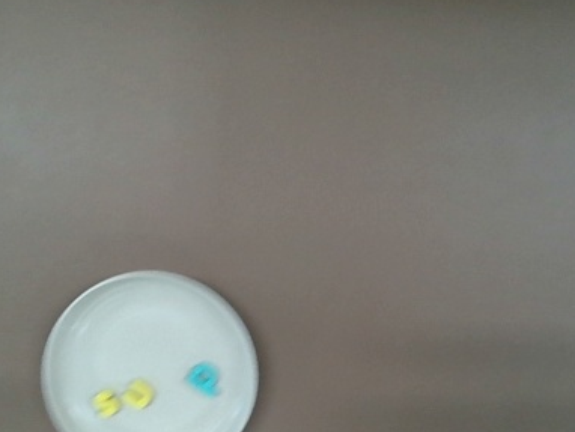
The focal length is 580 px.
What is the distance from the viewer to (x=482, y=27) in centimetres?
55.3

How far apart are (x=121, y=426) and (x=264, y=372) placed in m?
0.150

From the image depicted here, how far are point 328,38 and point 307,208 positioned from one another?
15.5 centimetres

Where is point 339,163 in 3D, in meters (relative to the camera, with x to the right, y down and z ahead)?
(0.048, -0.048, 0.551)

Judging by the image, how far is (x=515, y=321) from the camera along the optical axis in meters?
0.556

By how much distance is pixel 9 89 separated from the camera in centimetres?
54.2

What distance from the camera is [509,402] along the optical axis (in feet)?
1.824

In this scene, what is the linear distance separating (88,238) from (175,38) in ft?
0.665

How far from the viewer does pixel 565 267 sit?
0.556 meters

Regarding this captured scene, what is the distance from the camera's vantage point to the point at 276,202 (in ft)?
1.804

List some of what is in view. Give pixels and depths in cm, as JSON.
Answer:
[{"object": "beige plate", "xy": [151, 375], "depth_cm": 54.5}]

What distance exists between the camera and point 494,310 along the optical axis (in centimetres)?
55.5

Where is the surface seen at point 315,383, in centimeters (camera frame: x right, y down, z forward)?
(2.7, 16.2, 55.2)

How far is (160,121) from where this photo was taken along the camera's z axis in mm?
546

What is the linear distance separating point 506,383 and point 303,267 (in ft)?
0.740
